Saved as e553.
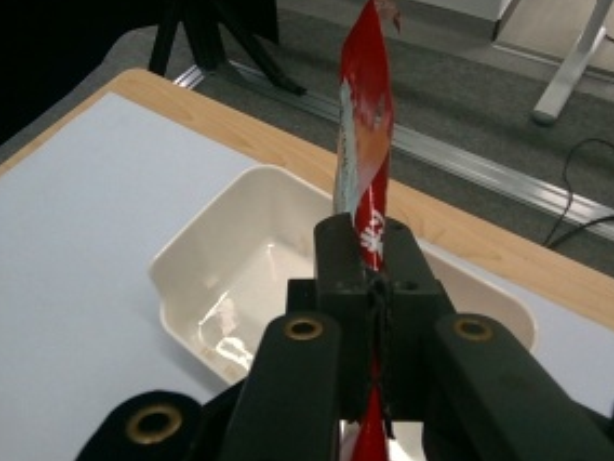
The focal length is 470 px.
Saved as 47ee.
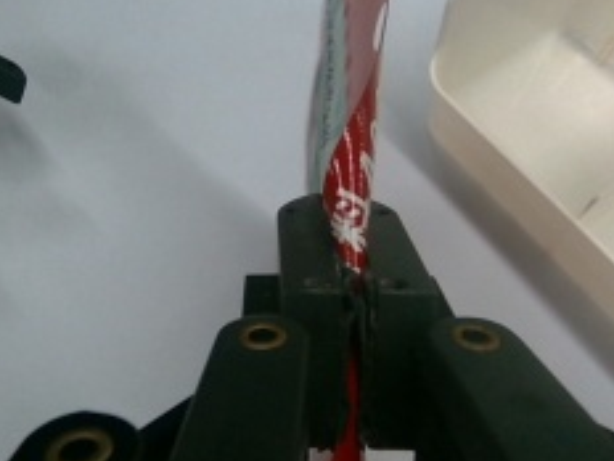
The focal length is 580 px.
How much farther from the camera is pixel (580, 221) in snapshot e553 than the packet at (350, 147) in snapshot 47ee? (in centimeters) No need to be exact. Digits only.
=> 110
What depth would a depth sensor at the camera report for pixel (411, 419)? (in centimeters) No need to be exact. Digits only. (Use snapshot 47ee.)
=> 8
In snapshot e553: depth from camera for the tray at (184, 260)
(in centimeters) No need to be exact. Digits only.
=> 35
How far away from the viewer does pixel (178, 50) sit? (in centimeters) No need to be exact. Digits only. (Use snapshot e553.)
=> 175
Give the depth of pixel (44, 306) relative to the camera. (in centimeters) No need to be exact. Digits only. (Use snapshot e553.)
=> 42
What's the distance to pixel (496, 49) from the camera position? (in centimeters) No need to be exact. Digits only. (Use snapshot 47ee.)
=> 34
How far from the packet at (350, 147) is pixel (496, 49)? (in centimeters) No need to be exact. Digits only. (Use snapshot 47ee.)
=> 29
